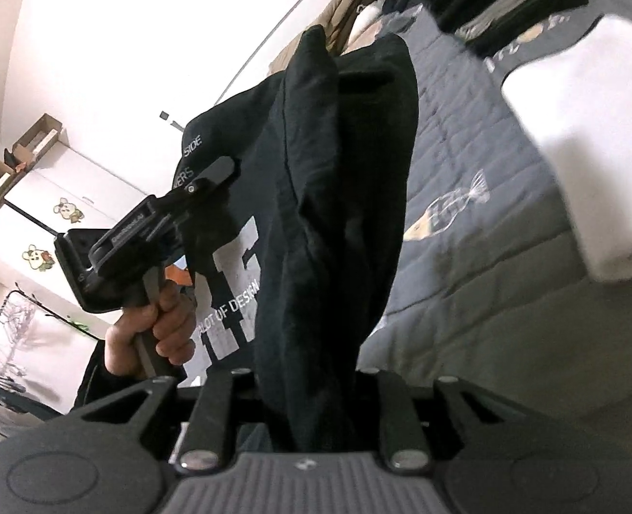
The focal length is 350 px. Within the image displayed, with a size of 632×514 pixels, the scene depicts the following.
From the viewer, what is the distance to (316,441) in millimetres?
80

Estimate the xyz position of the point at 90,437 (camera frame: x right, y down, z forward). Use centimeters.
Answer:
(-4.4, 3.5, 5.4)

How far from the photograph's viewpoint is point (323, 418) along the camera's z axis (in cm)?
8.2

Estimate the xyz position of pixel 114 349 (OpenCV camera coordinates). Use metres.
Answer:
(-0.209, 0.094, 0.324)

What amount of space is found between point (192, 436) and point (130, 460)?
0.015 metres

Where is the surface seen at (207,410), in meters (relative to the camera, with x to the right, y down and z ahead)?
(-0.025, 0.035, 0.075)

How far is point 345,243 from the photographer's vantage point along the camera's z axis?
9.9 centimetres

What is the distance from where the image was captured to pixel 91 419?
6.7 cm

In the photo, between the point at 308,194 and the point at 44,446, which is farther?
the point at 308,194

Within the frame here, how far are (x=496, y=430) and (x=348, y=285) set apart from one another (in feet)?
0.178

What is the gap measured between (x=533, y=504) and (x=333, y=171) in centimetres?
9.2

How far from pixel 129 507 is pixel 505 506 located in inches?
2.26

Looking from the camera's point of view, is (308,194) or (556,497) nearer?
(556,497)

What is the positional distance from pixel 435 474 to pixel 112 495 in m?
0.055

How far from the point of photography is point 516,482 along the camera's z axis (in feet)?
0.146

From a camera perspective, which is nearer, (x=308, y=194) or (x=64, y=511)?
(x=64, y=511)

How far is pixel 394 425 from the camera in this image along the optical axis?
0.226 ft

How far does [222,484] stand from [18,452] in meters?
0.042

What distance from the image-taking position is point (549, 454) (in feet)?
0.164

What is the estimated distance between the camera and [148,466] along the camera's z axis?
0.050 metres

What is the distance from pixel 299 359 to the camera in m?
0.088
